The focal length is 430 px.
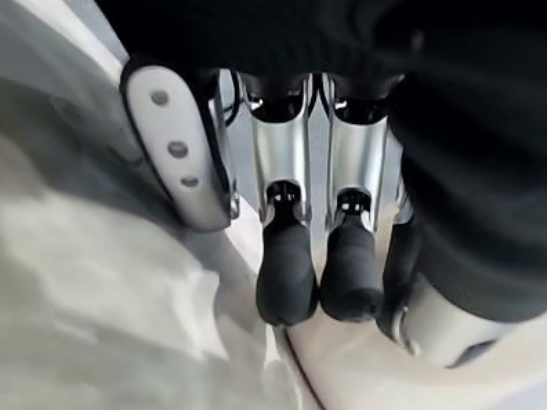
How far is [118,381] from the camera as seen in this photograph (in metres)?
0.074

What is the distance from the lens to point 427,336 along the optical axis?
10.0 cm

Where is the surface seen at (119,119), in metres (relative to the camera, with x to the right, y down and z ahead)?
(-0.054, -0.029, 0.169)

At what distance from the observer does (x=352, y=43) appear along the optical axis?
0.070m

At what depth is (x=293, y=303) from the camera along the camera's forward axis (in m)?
0.130

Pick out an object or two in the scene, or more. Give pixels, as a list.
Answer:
- cup [457, 378]

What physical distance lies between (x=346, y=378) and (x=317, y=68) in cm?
12.1

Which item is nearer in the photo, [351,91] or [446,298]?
[446,298]

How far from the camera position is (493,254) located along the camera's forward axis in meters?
0.067

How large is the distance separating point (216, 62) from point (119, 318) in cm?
5.3

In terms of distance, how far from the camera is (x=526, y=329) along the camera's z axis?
4.54 inches

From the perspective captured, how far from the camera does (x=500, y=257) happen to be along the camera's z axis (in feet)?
0.217

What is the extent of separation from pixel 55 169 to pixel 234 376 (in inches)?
2.63

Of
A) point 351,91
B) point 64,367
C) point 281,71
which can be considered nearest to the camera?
point 64,367

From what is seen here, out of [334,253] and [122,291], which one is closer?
[122,291]

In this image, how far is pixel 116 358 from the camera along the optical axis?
0.078 metres

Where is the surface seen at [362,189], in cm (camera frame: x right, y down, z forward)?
(3.0, -0.5, 14.4)
